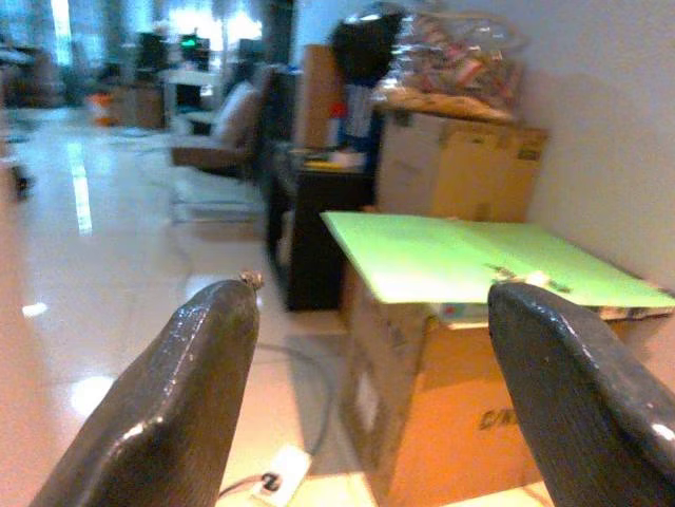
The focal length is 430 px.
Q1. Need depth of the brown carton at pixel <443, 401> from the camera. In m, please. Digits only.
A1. 0.846

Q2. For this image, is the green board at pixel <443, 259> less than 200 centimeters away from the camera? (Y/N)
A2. Y

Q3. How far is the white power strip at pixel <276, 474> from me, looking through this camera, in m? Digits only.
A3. 0.955

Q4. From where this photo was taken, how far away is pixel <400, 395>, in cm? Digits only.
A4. 86.4

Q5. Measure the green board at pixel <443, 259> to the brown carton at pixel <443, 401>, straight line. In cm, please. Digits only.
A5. 28.4

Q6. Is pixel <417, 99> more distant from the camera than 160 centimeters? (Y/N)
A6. N

